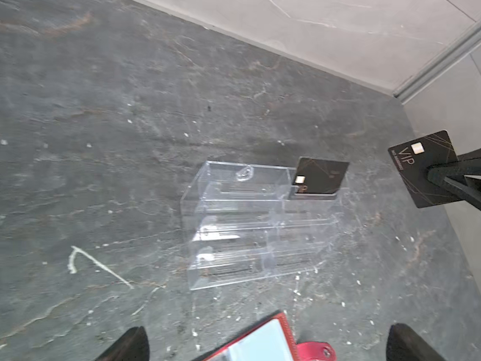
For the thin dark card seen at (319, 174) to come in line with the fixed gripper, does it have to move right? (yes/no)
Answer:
no
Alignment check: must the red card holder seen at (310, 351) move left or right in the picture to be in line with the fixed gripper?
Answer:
left
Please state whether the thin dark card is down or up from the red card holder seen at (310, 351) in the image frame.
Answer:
up
